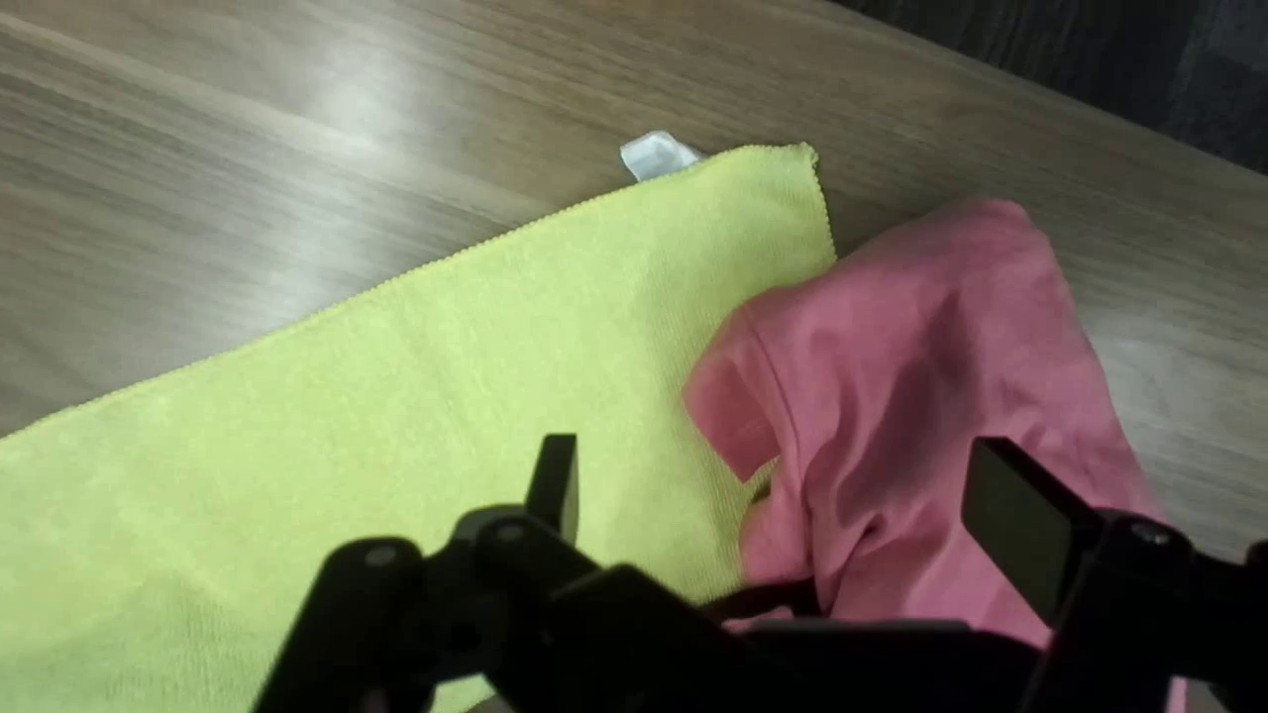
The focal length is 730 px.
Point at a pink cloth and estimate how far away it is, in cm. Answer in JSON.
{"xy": [899, 357], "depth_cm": 23.9}
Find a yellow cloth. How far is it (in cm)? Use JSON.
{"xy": [354, 429], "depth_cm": 26.7}
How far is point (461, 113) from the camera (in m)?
0.267
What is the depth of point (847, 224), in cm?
28.2
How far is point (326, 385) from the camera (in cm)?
26.5
